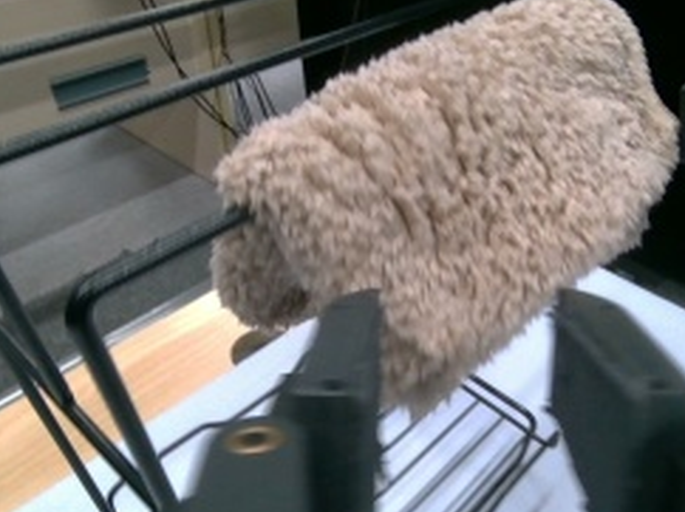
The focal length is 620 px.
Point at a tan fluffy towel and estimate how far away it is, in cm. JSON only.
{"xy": [457, 179], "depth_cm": 14.5}
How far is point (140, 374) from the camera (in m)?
0.444
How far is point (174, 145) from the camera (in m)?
1.781
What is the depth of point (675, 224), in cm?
134.8
